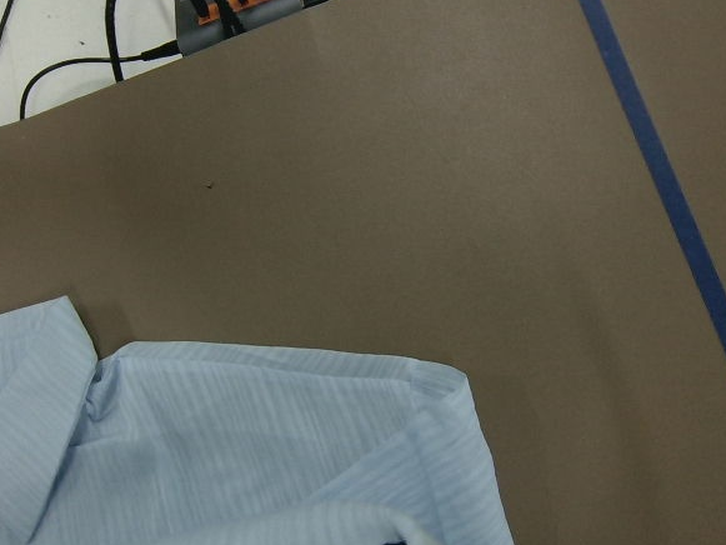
The picture puts the surface at [150, 394] at a depth of 0.291 m.
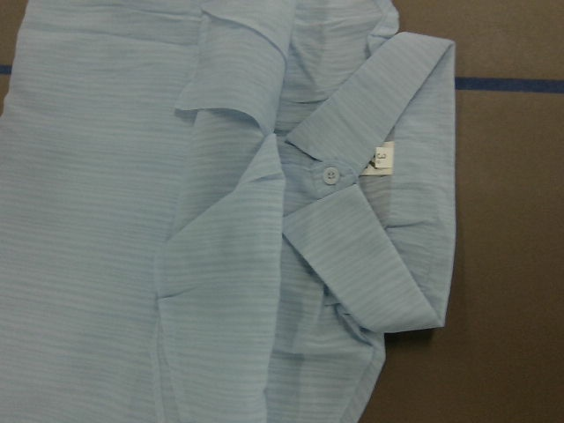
The picture puts the surface at [423, 270] at a depth of 0.262 m.
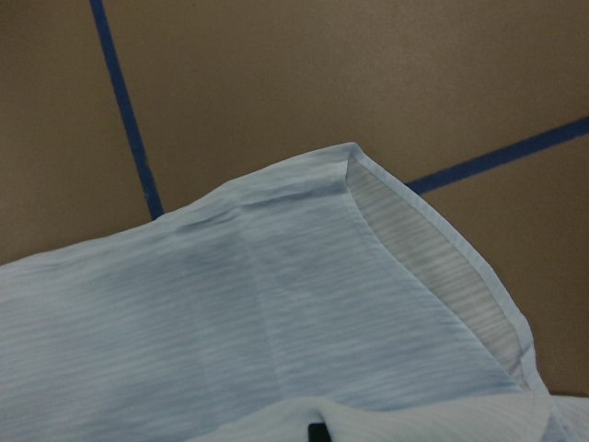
The picture puts the surface at [545, 210] at a depth of 0.251 m.
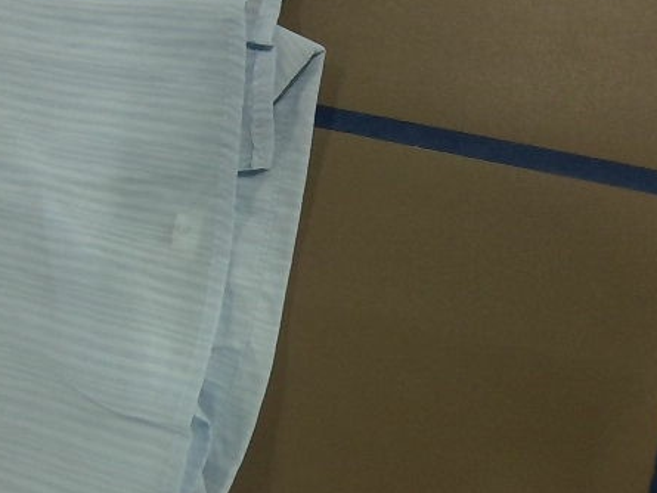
The picture puts the surface at [495, 267] at a depth of 0.284 m.
